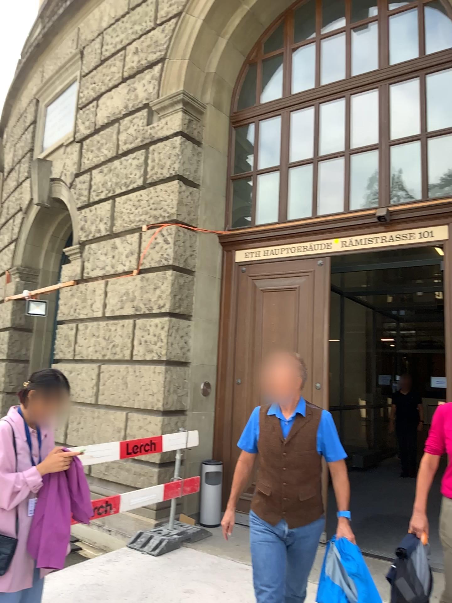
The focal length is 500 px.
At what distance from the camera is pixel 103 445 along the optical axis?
4.17m

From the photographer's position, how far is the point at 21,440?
2.26 meters

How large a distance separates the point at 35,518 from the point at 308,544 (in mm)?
1408

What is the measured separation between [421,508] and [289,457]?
82cm

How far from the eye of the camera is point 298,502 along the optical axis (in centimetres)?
264

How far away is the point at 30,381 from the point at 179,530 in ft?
10.2

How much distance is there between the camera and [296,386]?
2.72 metres

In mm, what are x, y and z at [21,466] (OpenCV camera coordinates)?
(-917, 742, 2234)

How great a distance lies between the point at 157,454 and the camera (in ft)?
14.8

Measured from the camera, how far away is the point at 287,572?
8.50 feet

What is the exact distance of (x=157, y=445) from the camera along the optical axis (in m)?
4.51

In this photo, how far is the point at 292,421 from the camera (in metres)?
2.69

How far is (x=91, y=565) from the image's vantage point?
4062mm

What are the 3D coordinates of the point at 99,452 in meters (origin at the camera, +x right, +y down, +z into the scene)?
(-1.04, 1.23, 4.06)

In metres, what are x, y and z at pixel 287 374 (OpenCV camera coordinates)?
(0.32, 0.40, 2.69)

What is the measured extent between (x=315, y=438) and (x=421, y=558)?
2.82ft
